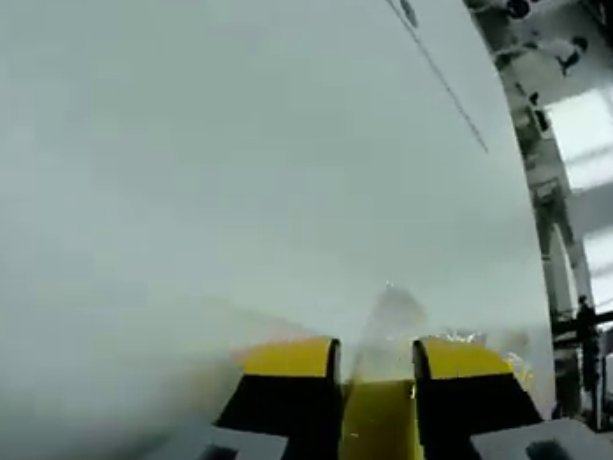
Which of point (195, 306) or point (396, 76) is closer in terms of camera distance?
point (195, 306)

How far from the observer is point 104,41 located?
0.091 m

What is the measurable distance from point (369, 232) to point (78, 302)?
0.142 m

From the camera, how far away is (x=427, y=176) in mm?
269

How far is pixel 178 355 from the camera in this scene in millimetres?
97

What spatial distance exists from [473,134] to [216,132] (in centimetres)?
40.3

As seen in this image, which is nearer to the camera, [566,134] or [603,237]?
[603,237]

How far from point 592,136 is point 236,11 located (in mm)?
5488

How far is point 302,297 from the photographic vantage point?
14.2 cm

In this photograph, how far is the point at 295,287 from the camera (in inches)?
5.51

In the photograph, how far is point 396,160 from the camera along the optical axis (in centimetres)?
23.1

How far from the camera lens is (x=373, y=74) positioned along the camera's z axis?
0.764 ft

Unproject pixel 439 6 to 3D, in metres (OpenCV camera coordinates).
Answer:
(0.209, -0.364, 0.498)

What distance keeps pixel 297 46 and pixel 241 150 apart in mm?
75

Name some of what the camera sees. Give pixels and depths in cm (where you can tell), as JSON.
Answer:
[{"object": "tabletop", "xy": [129, 97], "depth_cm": 9.8}, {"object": "cable port", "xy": [410, 13]}]

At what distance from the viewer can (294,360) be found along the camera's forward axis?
10.3 centimetres

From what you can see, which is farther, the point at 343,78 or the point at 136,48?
the point at 343,78

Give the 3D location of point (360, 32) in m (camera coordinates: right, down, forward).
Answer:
(0.034, -0.136, 0.230)
